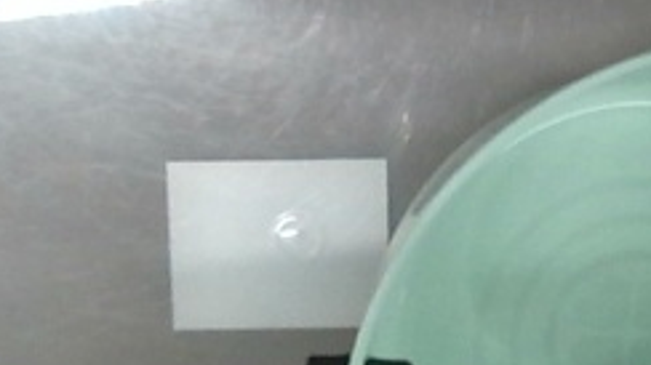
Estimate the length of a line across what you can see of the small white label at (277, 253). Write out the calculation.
Real size ≈ 3.5 cm
Opposite edges: (277, 161), (277, 329)
Size in pixels = 329 − 161 = 168 px
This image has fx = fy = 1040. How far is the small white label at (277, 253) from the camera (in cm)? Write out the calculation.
Distance = focal length × real size ÷ size in pixels = 1040 × 3.5 ÷ 168 = 21.7 cm
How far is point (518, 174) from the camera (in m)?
0.201
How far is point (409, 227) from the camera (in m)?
0.163
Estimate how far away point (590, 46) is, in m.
0.207
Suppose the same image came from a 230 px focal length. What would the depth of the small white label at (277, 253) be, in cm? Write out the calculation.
Distance = focal length × real size ÷ size in pixels = 230 × 3.5 ÷ 168 = 4.8 cm
